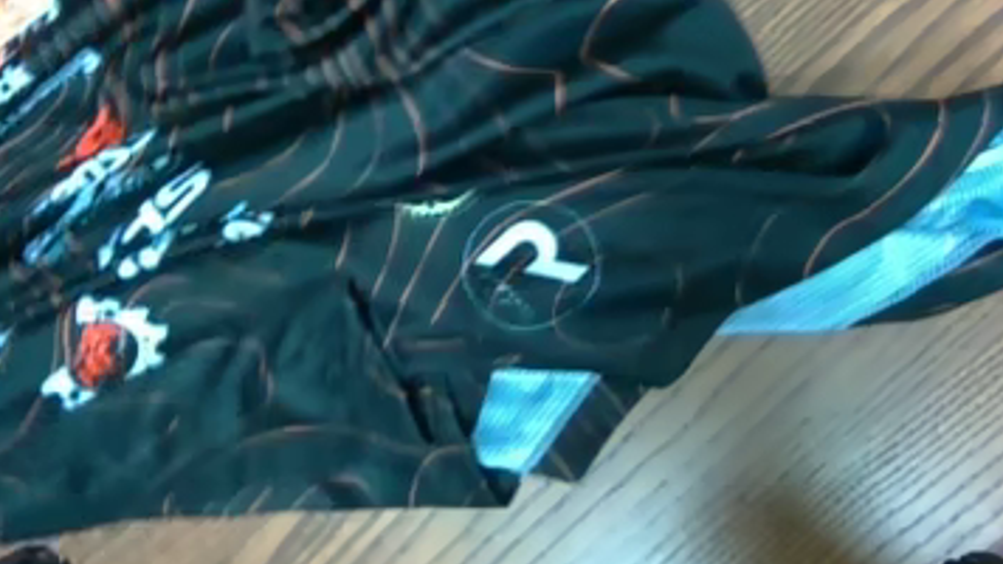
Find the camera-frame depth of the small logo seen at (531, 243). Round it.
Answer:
About 31 cm.
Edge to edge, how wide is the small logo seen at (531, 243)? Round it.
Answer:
Approximately 4 cm.
